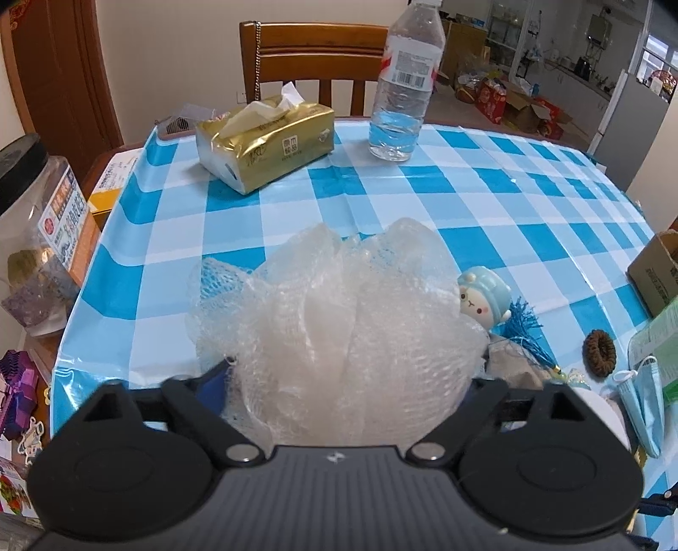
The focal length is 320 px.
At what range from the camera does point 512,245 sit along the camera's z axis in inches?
11.64

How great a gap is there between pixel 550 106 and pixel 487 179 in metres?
3.567

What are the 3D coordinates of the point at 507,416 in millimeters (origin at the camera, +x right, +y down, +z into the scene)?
(50, 38, 77)

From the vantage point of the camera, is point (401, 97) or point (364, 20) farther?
point (364, 20)

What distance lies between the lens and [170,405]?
7.4 cm

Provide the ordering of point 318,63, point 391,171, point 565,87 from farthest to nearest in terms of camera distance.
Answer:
point 565,87
point 318,63
point 391,171

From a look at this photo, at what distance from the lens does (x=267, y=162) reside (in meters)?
0.296

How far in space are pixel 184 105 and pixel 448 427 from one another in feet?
6.702

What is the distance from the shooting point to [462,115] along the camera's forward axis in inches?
98.98

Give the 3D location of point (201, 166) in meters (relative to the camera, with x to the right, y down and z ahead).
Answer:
(-0.160, -0.141, 0.335)

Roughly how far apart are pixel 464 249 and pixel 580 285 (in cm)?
15.1

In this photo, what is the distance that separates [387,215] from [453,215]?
0.243 ft

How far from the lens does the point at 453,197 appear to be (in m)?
0.333

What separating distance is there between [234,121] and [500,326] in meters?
0.308

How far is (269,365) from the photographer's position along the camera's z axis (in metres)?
0.123

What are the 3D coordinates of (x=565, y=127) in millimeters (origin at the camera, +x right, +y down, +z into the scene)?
(2635, -1804, 2560)

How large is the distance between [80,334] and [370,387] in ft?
0.658

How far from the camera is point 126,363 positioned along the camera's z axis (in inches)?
7.33

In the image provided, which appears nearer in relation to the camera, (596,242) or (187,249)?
(187,249)

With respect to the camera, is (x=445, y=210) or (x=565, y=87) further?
(x=565, y=87)

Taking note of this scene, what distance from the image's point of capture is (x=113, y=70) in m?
1.149

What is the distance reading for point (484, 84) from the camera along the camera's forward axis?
2514 millimetres

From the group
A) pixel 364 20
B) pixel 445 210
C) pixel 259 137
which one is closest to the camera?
pixel 259 137
